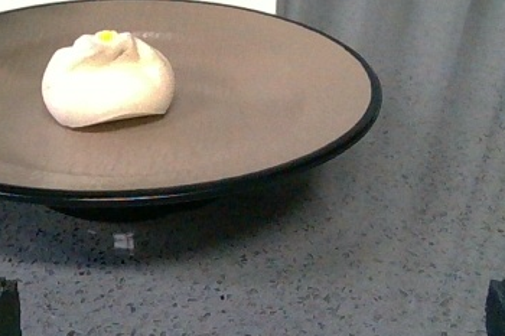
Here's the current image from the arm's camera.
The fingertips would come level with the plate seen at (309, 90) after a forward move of 18.1 cm.
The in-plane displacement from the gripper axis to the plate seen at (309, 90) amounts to 4.7 cm to the right and 3.6 cm down.
